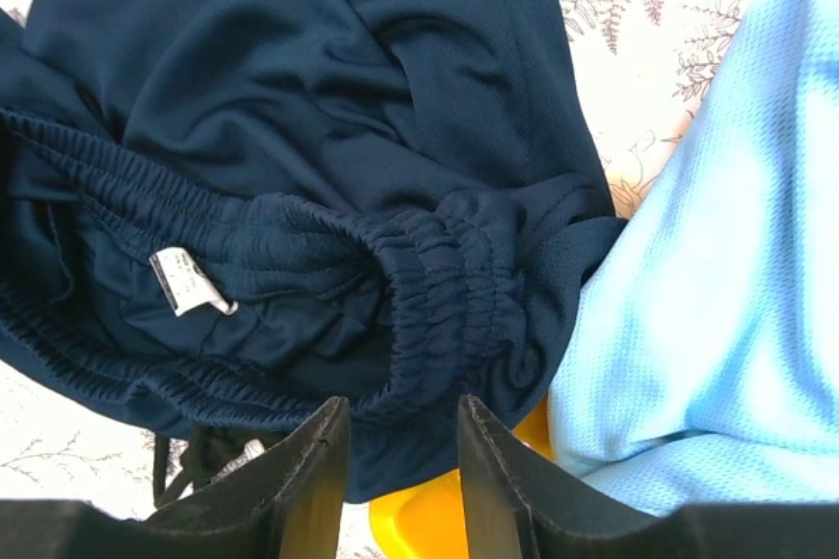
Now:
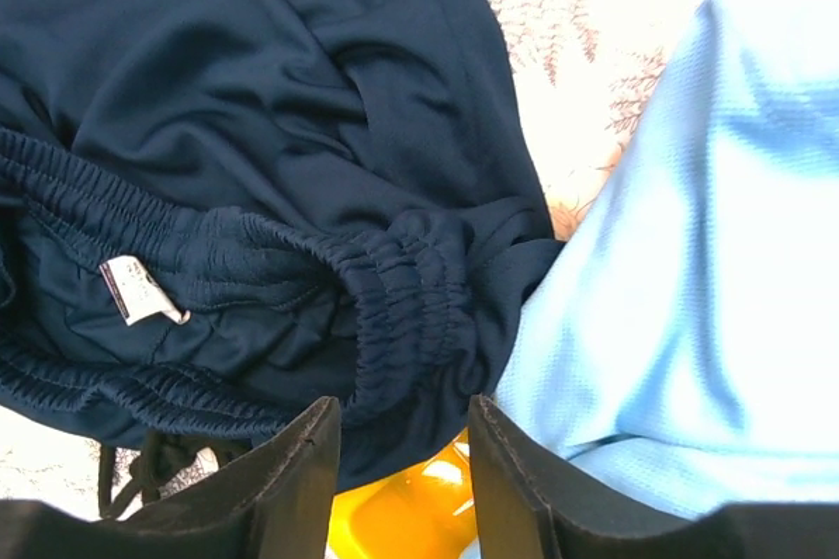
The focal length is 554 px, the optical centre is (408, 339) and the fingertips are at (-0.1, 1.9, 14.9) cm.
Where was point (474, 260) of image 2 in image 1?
[527, 243]
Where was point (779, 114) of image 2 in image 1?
out of view
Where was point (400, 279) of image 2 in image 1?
[441, 260]
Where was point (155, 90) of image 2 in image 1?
[199, 79]
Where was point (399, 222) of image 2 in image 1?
[445, 204]
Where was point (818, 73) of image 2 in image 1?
out of view
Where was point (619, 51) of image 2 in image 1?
[688, 8]
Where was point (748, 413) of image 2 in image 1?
out of view
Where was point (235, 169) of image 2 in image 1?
[278, 155]
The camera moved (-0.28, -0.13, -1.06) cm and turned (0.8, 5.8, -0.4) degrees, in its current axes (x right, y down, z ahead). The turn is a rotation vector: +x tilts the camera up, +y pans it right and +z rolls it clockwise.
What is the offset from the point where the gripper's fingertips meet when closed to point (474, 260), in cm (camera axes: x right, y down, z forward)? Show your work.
Match in image 1: (527, 243)
Lens distortion: small
Without the rotation = (527, 243) rotated by (-0.8, -5.8, 0.4) degrees = (470, 253)
Parallax in y = 253 − 260 = -7 px, too small to triangulate
Depth ≈ 20.8 cm
Right of the camera = (x − centre x) × depth / focal length = (474 − 408) × 20.8 / 554 = 2.5 cm
Down from the camera = (y − centre y) × depth / focal length = (260 − 339) × 20.8 / 554 = -3.0 cm
Offset = (right, down, depth) − fingertips = (2.5, -3.0, 20.8) − (-0.1, 1.9, 14.9) = (2.6, -4.9, 5.9) cm
Is that point where the fingertips would close? no
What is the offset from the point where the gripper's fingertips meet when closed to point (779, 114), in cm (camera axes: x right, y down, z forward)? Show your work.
Match in image 1: out of view, so can't triangulate
Depth ≈ 13.6 cm
Right of the camera ≈ 9.3 cm
Down from the camera ≈ -5.6 cm
Offset = (right, down, depth) − fingertips = (9.3, -5.6, 13.6) − (-0.1, 1.9, 14.9) = (9.4, -7.5, -1.3) cm
Is that point where the fingertips would close? no
